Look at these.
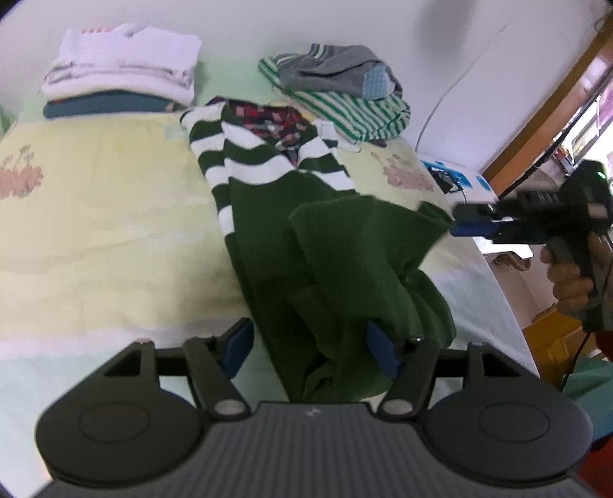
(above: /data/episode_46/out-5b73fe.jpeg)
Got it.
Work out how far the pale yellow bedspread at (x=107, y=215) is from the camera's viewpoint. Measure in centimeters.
22.4 cm
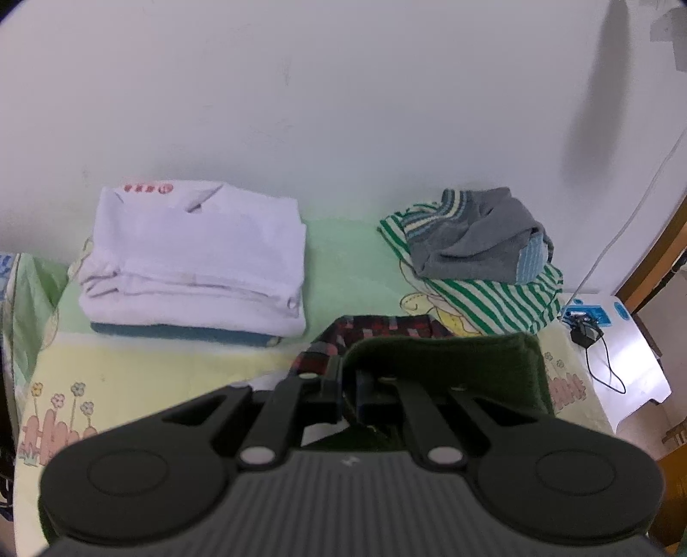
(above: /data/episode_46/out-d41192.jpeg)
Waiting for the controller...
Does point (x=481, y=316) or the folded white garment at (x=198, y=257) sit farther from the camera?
point (x=481, y=316)
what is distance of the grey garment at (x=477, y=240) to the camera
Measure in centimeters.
43.7 cm
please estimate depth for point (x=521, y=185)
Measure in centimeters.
54.7 cm
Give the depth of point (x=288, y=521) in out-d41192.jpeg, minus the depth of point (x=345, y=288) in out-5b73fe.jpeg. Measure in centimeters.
-11.8 cm
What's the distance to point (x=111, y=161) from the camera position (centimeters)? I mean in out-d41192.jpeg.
34.5 cm
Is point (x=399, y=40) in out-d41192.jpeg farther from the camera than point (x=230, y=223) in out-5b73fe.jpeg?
yes
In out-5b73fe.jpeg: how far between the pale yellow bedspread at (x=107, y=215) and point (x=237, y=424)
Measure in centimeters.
26.3 cm
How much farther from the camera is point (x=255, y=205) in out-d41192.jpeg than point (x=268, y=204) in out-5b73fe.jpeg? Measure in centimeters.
7.4 cm
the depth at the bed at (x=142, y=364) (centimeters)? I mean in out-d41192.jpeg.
27.0 cm
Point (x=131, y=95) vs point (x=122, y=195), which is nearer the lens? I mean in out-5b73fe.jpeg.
point (x=122, y=195)
